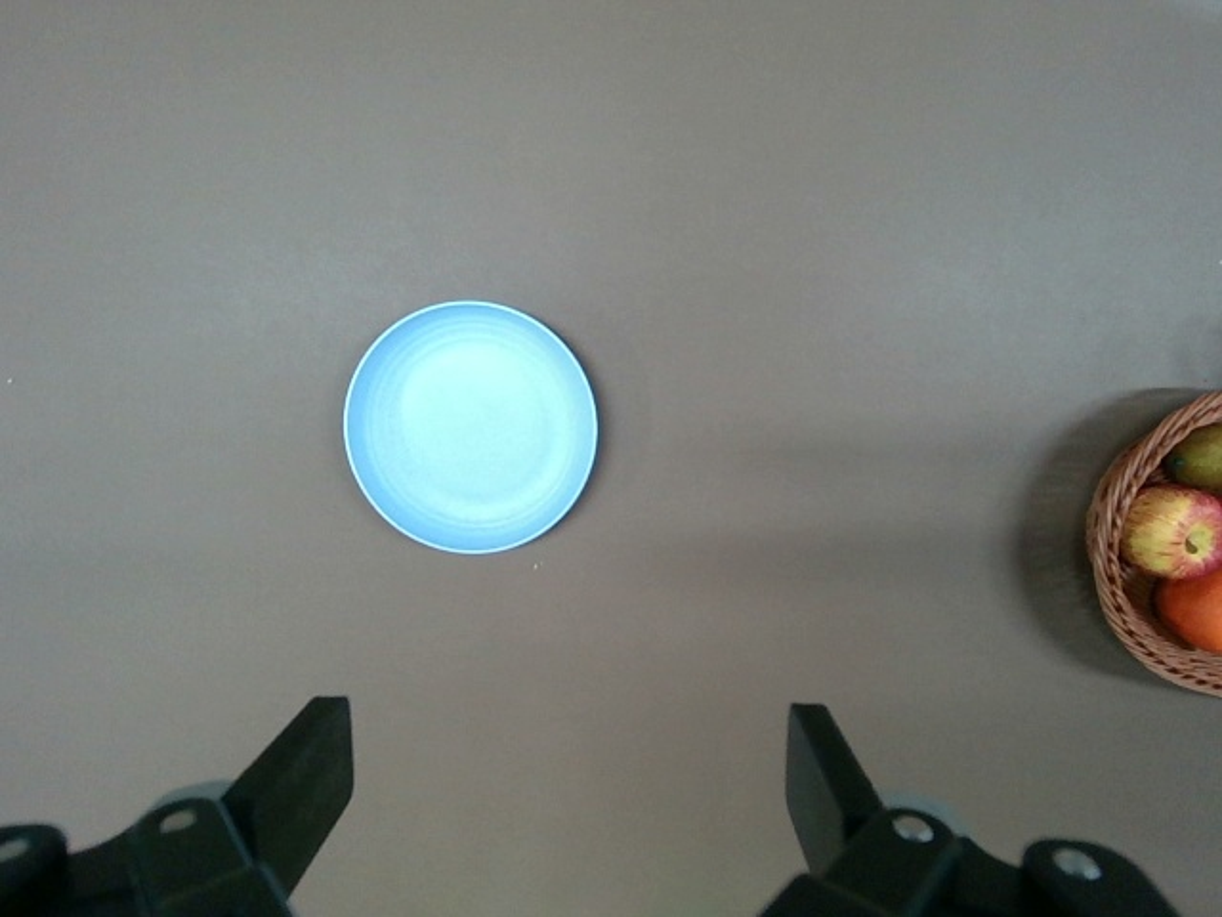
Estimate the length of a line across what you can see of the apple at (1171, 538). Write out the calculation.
Real size ≈ 6.8 cm
Edges: (1171, 486), (1171, 577)
Apparent size = 577 - 486 = 91 px
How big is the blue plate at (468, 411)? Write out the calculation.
Real size ≈ 19.9 cm
Edges: (344, 427), (596, 427)
Apparent size = 596 - 344 = 252 px
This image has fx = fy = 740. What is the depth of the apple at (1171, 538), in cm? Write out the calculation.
Depth = focal length · real size / apparent size = 740 · 6.8 / 91 = 55.3 cm
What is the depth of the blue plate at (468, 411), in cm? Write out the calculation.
Depth = focal length · real size / apparent size = 740 · 19.9 / 252 = 58.4 cm
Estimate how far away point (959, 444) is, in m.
0.599
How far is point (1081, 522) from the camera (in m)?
0.608
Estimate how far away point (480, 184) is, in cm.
57.4
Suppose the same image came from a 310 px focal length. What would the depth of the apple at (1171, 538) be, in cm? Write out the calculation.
Depth = focal length · real size / apparent size = 310 · 6.8 / 91 = 23.2 cm
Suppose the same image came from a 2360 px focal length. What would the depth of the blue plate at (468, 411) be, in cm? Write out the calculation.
Depth = focal length · real size / apparent size = 2360 · 19.9 / 252 = 186.4 cm
